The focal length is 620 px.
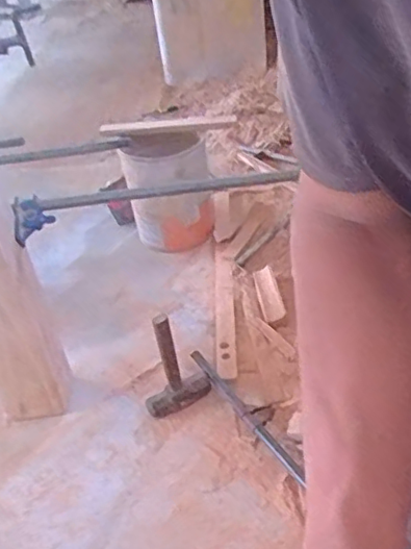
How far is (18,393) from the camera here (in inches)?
59.58

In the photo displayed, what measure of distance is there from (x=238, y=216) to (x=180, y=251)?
1.203 feet

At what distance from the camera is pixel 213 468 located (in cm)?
145.7

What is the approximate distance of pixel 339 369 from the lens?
0.34m

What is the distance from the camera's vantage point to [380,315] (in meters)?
0.35

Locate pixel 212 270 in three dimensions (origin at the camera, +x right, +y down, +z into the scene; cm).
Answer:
(2.6, -1.2, 206.3)

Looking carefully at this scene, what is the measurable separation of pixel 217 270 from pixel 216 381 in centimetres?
49.5

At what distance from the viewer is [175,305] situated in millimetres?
1940

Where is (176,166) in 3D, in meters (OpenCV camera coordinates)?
(-0.085, -0.326, 1.911)

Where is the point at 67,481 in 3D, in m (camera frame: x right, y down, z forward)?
(-0.321, 0.484, 1.461)

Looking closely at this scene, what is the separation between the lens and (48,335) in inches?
60.26

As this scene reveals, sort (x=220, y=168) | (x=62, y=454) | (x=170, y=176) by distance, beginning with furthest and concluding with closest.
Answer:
(x=220, y=168), (x=170, y=176), (x=62, y=454)

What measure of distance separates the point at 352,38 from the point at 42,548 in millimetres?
1329

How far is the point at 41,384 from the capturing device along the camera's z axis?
1.56 meters

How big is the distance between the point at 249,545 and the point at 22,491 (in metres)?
0.55

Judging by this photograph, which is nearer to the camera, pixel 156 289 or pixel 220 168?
pixel 156 289

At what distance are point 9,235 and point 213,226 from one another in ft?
3.42

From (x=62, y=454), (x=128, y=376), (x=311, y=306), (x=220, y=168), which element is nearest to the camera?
(x=311, y=306)

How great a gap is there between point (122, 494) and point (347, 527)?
47.33 inches

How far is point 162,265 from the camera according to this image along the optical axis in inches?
83.54

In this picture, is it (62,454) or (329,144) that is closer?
(329,144)

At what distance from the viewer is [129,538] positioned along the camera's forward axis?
1.31m

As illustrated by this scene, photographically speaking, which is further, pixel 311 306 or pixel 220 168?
pixel 220 168
